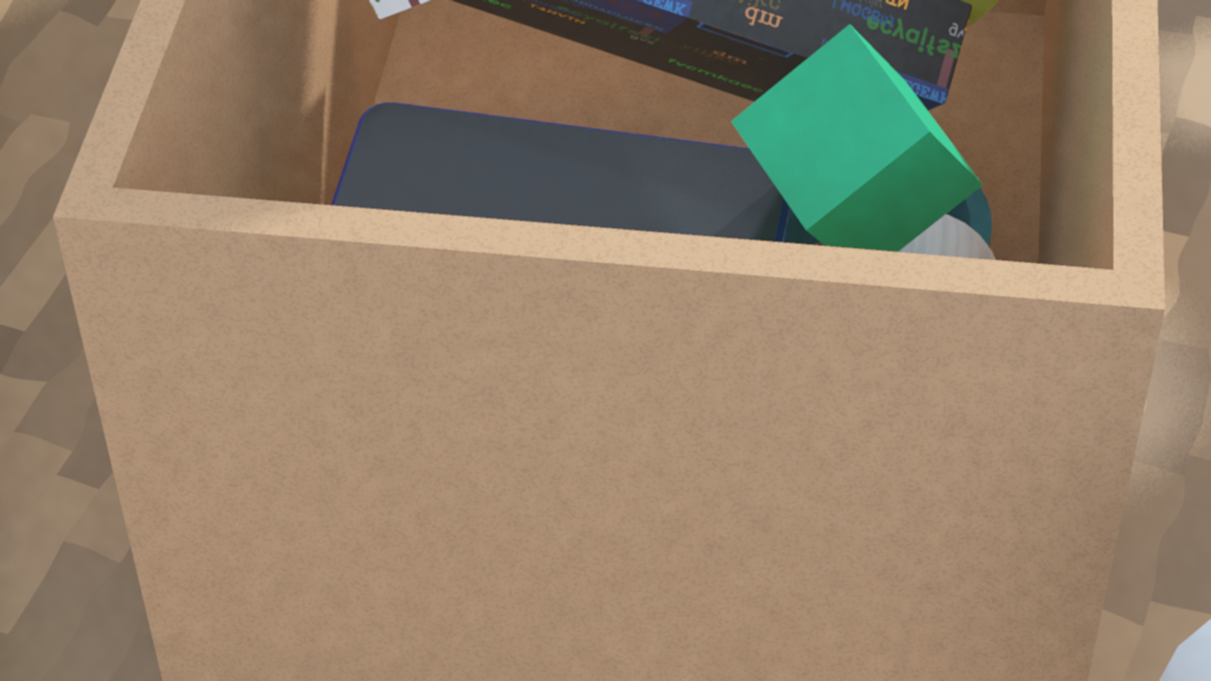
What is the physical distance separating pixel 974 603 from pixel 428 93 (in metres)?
0.39

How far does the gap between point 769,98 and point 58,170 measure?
0.38 m

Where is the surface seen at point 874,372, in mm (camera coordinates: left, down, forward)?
(-74, 9, 701)

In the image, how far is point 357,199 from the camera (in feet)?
2.67

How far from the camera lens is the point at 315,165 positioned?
959mm

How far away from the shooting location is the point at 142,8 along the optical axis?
29.94 inches

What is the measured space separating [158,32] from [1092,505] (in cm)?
30.4

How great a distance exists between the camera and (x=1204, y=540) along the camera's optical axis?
89.7 centimetres

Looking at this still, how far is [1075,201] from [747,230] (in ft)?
0.37

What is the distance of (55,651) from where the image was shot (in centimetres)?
87.1

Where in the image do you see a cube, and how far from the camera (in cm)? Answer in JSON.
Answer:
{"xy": [855, 149], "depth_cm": 75.5}

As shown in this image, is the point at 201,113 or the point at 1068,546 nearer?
the point at 1068,546

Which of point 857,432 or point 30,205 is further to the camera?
point 30,205

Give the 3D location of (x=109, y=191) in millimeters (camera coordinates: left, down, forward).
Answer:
(137, -41, 706)

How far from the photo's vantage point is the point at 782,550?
762 millimetres

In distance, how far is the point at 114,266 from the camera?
2.332 feet

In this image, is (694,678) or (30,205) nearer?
(694,678)

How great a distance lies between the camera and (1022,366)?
692 millimetres
